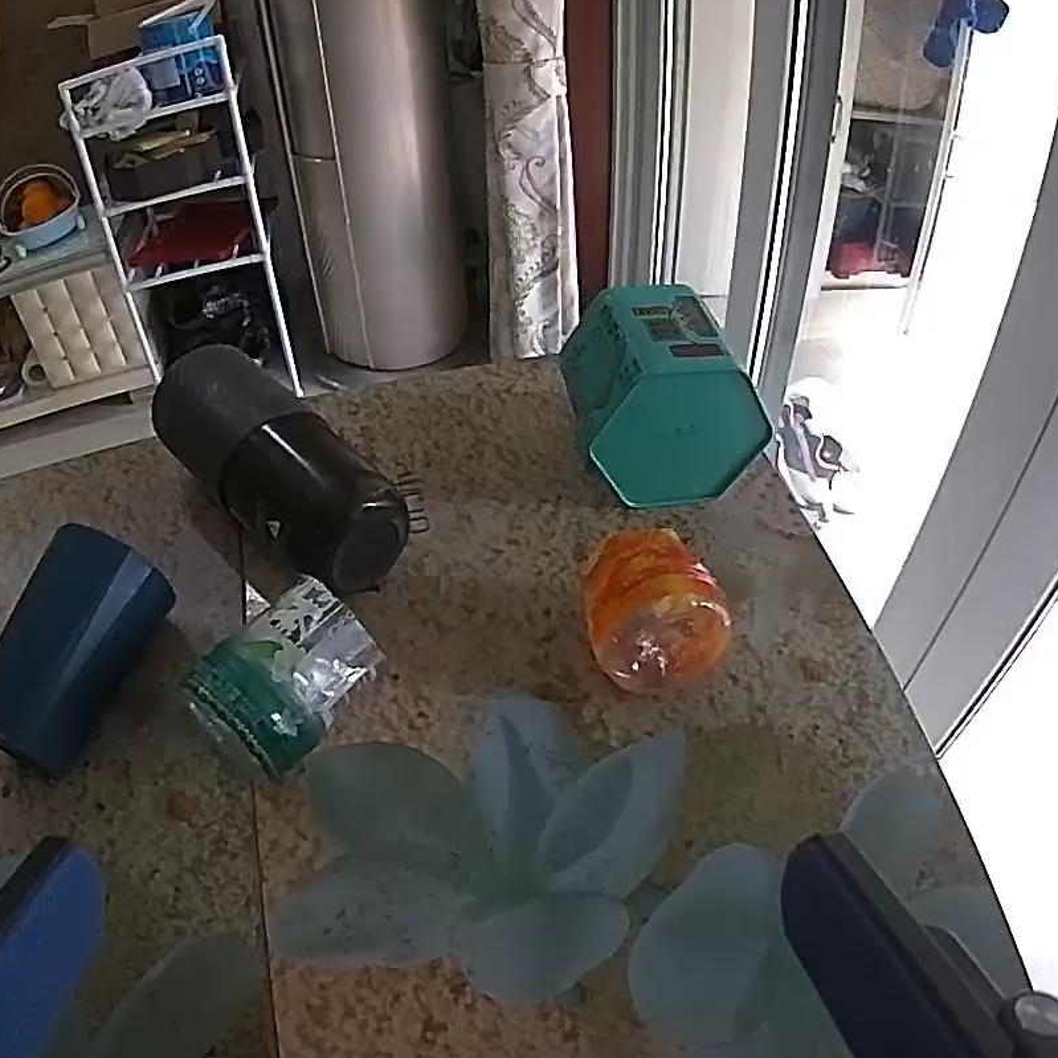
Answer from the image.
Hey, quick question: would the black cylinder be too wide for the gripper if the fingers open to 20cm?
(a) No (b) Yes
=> (a)
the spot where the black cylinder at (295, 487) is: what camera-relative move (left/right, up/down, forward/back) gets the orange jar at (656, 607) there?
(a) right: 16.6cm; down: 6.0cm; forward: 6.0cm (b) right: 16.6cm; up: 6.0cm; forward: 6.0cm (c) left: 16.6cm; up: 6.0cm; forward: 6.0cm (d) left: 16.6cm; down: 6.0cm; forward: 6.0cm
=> (c)
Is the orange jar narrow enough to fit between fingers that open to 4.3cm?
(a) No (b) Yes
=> (a)
